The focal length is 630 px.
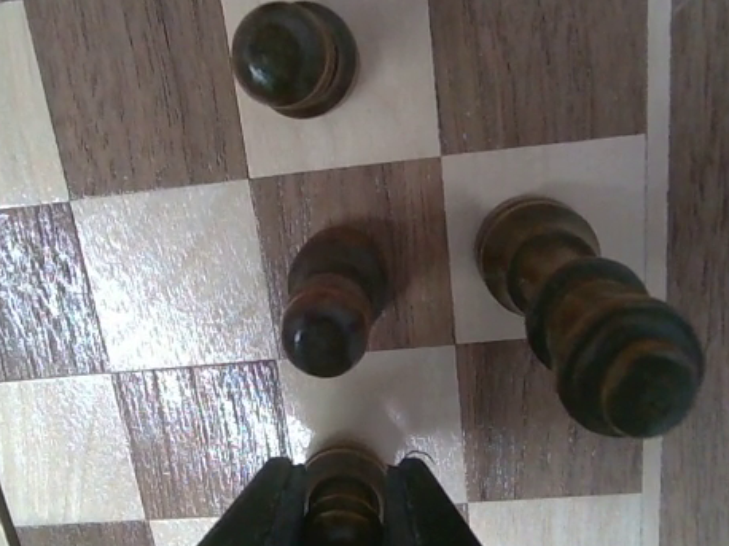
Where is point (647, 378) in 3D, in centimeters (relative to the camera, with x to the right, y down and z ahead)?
(2.3, 0.9, 5.2)

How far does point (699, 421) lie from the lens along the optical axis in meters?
0.10

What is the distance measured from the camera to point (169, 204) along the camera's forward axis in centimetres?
9.8

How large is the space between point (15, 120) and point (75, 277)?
27mm

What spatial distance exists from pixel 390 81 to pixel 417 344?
0.04 metres

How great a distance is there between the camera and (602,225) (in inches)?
3.78

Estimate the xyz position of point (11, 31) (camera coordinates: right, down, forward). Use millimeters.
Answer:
(-53, -37, 92)

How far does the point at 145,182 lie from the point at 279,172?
22 millimetres

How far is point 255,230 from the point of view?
9.9 centimetres

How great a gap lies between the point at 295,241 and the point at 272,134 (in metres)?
0.02

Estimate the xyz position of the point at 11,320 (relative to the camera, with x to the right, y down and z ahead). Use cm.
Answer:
(-6.1, 0.8, 10.6)

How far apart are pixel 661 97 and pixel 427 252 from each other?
1.58 inches

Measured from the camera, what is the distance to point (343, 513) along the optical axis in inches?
3.45

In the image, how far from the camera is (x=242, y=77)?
6.8 centimetres

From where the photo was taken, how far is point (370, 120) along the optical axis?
0.306 feet

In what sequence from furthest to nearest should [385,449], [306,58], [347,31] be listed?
[385,449], [347,31], [306,58]

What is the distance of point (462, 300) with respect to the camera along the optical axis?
3.96 inches

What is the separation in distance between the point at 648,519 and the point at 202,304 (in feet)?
0.28

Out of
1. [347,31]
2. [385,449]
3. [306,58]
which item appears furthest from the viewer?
[385,449]

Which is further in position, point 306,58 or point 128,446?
point 128,446

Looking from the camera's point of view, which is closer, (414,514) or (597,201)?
(414,514)

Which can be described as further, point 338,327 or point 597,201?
point 597,201

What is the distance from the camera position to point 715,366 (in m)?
0.10
